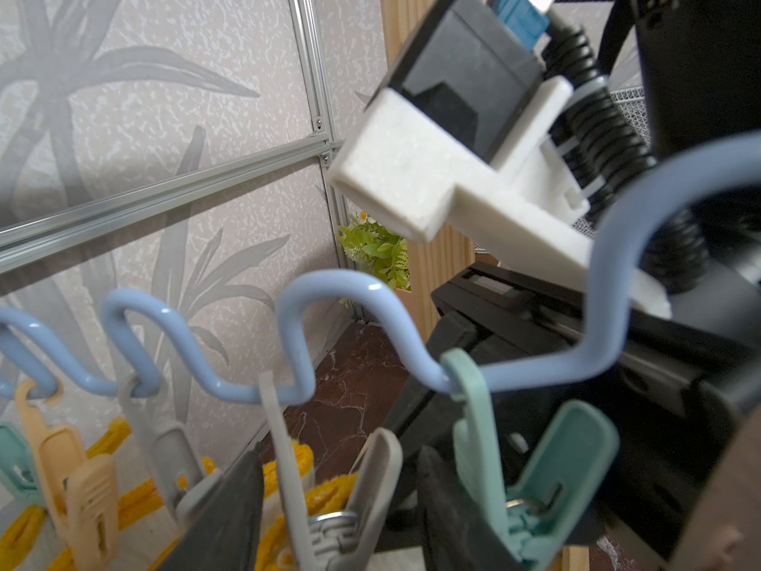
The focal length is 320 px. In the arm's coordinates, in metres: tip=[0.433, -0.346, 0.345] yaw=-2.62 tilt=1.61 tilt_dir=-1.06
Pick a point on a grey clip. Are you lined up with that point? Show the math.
Grey clip: at (329, 518)
Where the gripper would land if it went straight down: (339, 465)
Offset right in the image ≈ -0.006 m
Offset up in the image ≈ -0.007 m
Image right, in the arm's axes = (cos(yaw), sin(yaw)) = (cos(-2.62), sin(-2.62)) = (-0.867, -0.498)
Image up, in the arm's axes = (-sin(yaw), cos(yaw)) = (0.498, -0.867)
Move = offset right · image right + offset up · image up = -0.006 · (-0.867, -0.498) + (-0.007) · (0.498, -0.867) = (0.002, 0.009) m
Target = tip + move = (0.433, -0.346) + (0.002, 0.009) = (0.435, -0.337) m
Length of the move = √(0.002² + 0.009²) = 0.009 m
Lined up (within 0.02 m)? 0.009 < 0.02, so yes
